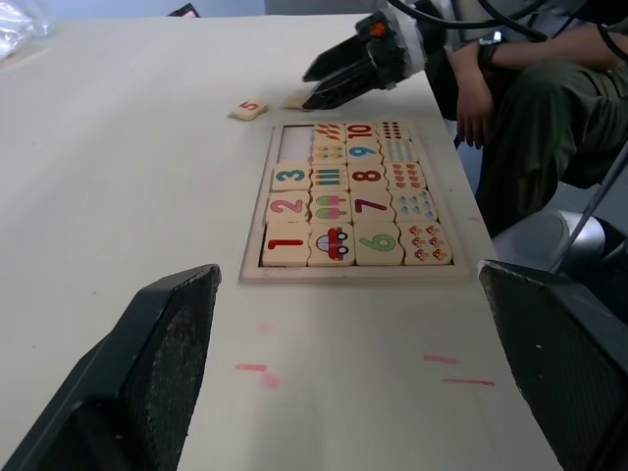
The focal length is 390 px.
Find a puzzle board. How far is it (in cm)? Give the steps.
Pixel: (351, 206)
Endpoints: (256, 203), (444, 200)
Span in pixels = √((444 − 256)² + (203 − 200)²) = 188 px
True span ≈ 13.6 cm
Depth = focal length × true span / span in pixels = 390 × 13.6 / 188 = 28.2 cm
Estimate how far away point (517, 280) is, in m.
0.09
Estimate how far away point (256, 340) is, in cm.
19.8
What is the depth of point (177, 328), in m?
0.07
